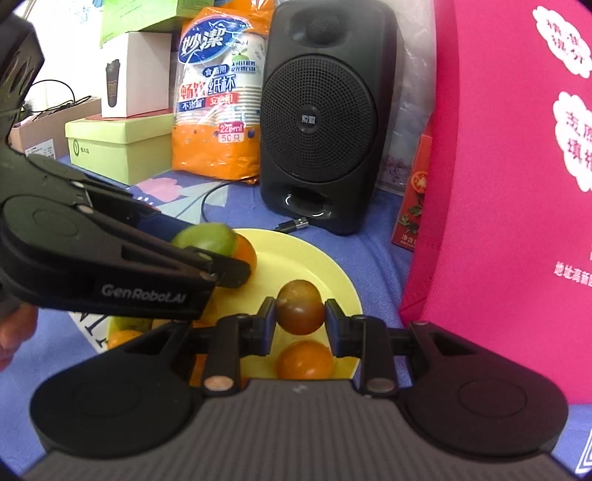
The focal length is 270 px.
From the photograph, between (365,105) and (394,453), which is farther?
(365,105)

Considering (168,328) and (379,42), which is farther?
(379,42)

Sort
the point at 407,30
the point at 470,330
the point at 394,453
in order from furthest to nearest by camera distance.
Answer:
1. the point at 407,30
2. the point at 470,330
3. the point at 394,453

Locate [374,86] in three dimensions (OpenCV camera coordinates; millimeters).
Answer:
(72, -145, 230)

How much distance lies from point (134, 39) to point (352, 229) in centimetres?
47.9

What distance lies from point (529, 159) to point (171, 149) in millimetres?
471

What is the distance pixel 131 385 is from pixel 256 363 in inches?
5.19

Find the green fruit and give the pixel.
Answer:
(205, 239)

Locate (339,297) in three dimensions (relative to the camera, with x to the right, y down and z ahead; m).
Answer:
(0.032, 0.048, 0.215)

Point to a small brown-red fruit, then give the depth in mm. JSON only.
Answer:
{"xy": [300, 312], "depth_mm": 125}

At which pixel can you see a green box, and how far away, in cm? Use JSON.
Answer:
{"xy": [118, 148], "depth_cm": 34.9}

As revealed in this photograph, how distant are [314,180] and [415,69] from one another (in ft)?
0.708

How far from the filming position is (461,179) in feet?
0.474

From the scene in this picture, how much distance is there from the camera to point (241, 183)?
0.382 meters

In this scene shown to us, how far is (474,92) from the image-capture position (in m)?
0.134

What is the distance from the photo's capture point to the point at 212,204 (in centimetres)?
33.5

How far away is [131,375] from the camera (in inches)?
2.05

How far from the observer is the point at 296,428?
0.044 m

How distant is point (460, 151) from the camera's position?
14.4 cm

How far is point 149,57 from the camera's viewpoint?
36.6 cm
